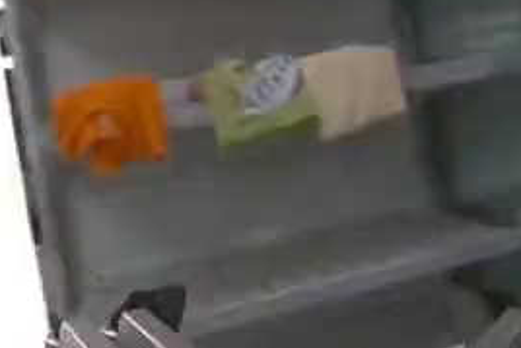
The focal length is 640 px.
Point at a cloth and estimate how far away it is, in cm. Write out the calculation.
Position in the image: (109, 113)
Edge pixels: (56, 140), (164, 113)
Size in the image = √((164 - 56)² + (140 - 113)²) = 111 px
Real size ≈ 18.2 cm
Distance = focal length × real size / size in the image = 640 × 18.2 / 111 = 104.9 cm
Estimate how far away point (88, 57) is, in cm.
145.8
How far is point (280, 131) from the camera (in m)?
1.152
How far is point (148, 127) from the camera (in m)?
1.090
